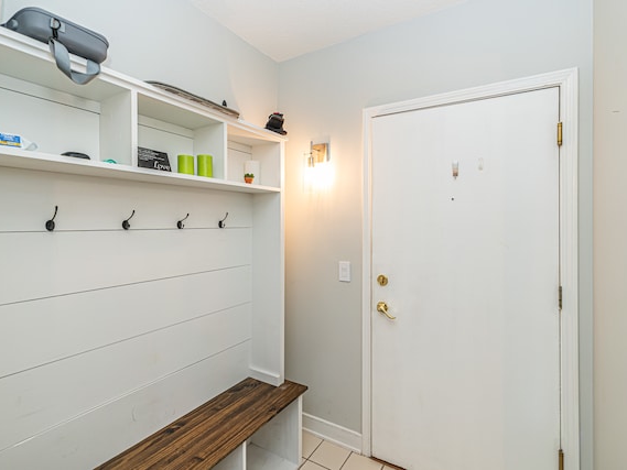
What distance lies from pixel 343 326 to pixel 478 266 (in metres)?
0.88

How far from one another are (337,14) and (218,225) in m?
1.35

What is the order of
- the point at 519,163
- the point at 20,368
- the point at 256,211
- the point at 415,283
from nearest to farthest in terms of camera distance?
the point at 20,368 → the point at 519,163 → the point at 415,283 → the point at 256,211

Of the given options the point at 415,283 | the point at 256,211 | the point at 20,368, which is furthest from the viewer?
the point at 256,211

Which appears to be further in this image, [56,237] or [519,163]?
[519,163]

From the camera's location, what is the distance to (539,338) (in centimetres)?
140

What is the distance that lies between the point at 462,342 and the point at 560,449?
58cm

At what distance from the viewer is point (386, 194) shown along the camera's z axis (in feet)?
5.85

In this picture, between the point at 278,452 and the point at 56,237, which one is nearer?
the point at 56,237

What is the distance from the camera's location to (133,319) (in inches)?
56.0

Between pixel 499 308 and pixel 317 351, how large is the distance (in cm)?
114

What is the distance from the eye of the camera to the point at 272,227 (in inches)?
76.8

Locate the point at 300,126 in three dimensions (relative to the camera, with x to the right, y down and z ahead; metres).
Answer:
(-0.09, -0.74, 2.11)

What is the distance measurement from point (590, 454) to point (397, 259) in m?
1.18

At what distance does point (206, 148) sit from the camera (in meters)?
1.62

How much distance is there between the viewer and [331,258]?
2.00 m

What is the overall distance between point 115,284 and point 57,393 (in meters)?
0.43

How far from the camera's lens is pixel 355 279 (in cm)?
191

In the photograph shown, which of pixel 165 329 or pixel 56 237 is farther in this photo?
pixel 165 329

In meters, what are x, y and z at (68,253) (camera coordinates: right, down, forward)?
(-0.94, 0.07, 1.22)

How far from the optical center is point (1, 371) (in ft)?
3.52

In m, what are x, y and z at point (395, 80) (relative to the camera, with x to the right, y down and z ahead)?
(0.47, -0.89, 1.76)

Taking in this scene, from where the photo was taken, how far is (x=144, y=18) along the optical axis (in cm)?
145
